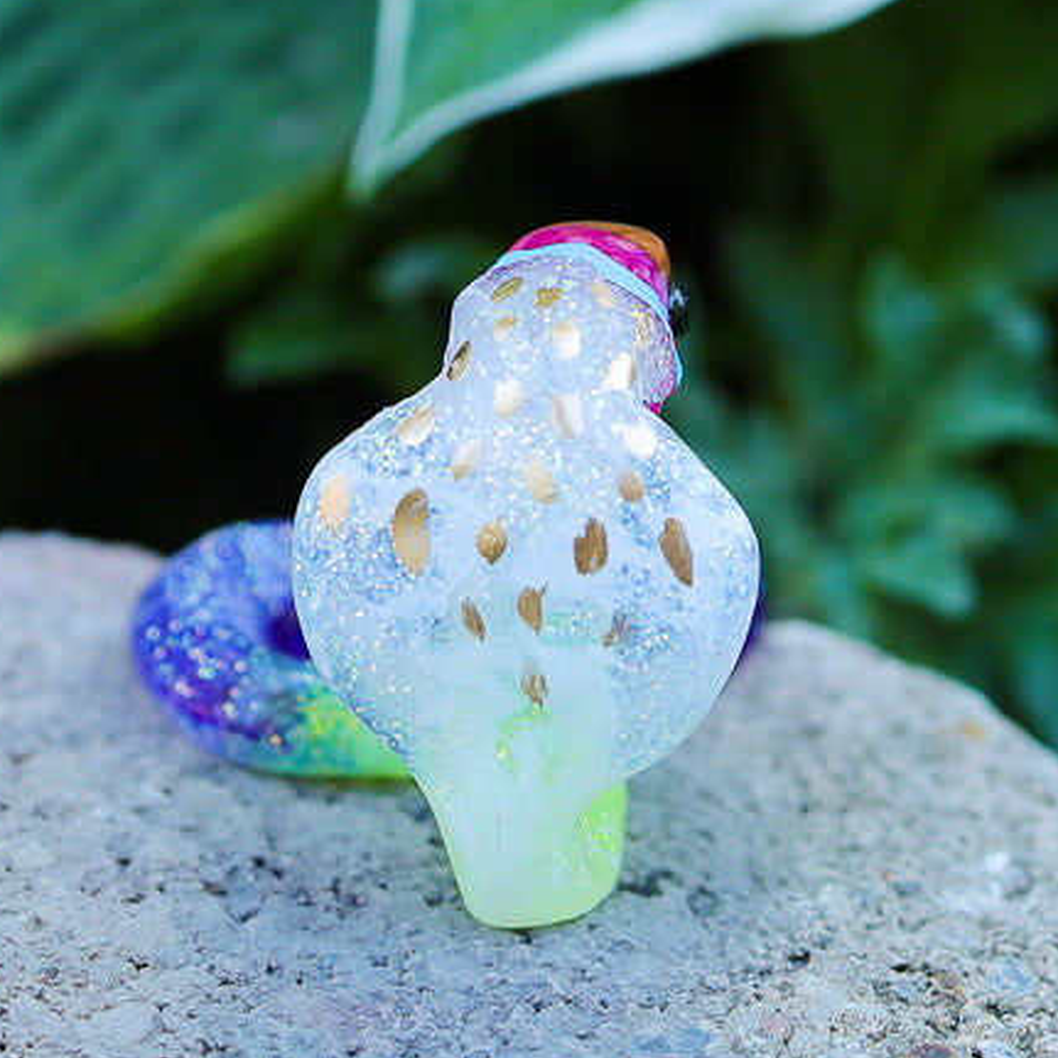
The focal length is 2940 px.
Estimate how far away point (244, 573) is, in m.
0.181
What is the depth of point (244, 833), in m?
0.171
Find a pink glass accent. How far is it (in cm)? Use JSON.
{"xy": [607, 249], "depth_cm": 16.2}
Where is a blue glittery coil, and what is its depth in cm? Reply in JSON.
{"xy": [246, 661], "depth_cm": 17.5}
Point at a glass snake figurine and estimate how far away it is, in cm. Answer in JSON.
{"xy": [487, 583], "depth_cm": 15.4}
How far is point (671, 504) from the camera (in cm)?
15.4
